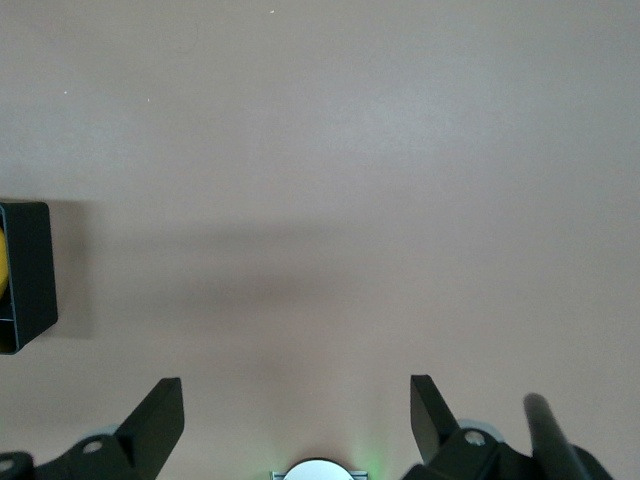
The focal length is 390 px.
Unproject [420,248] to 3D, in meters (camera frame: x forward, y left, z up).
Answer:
(0.654, -0.165, -0.012)

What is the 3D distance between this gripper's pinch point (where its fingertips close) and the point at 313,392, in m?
0.594

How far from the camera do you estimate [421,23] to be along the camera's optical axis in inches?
23.08

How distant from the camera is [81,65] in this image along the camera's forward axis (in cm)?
62.0

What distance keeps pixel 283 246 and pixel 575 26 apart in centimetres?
56.4

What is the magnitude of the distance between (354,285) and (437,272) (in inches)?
5.64

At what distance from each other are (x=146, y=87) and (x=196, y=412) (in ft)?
1.933

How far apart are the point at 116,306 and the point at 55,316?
11.1 cm

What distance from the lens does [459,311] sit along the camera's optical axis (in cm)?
67.2

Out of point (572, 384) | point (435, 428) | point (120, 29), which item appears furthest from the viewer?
point (572, 384)

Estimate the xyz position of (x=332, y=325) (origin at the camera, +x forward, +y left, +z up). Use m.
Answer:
(0.688, -0.018, -0.149)

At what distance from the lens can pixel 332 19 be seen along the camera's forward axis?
59.1 centimetres

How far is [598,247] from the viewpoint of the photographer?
640mm

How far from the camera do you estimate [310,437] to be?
73.4 centimetres

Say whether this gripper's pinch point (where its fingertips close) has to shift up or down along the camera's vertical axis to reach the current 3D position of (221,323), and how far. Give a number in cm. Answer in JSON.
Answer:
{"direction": "down", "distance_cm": 8.8}

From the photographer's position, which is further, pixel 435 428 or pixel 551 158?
pixel 551 158

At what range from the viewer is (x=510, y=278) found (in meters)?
0.657

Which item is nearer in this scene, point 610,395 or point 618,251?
point 618,251

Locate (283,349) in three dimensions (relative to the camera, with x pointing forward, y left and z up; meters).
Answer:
(0.701, 0.071, -0.196)

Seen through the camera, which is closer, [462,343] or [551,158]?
[551,158]

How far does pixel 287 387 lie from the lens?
2.348 ft

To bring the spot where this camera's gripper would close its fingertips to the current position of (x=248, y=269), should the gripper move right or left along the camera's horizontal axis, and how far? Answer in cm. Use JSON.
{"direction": "left", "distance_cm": 11.8}

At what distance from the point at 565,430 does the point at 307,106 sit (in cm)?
74.2

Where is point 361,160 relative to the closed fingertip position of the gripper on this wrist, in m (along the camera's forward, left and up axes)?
(0.467, -0.074, 0.192)

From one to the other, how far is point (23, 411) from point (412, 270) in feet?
2.610

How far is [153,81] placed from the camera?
2.035 feet

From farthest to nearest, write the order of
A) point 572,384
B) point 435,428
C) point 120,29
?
1. point 572,384
2. point 120,29
3. point 435,428
